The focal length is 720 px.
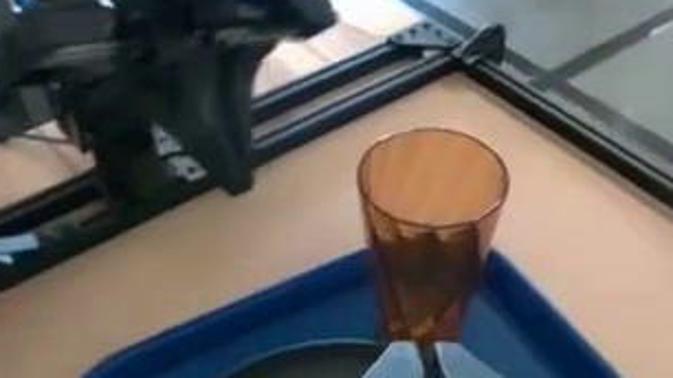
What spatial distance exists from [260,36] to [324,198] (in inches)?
11.77

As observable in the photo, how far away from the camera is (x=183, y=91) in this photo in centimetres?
35.7

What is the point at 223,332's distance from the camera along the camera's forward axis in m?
0.541

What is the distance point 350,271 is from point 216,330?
0.384 feet

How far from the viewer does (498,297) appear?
0.565 metres

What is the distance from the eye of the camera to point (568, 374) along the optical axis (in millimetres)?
506

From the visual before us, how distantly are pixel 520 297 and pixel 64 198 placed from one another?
40.4cm

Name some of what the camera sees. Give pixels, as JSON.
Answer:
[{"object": "cup", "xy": [432, 229]}]

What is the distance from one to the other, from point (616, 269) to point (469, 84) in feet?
0.939

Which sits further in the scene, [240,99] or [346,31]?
[346,31]

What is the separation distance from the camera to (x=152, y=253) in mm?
613

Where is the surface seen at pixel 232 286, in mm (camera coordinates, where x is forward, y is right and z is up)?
(583, -84, -80)

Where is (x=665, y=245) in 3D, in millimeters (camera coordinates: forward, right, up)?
(603, 285, -48)

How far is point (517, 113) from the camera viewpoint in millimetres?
748

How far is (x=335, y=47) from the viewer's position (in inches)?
32.71

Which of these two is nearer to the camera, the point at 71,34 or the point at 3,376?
the point at 71,34

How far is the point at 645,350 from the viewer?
0.522m

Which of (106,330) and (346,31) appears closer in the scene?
(106,330)
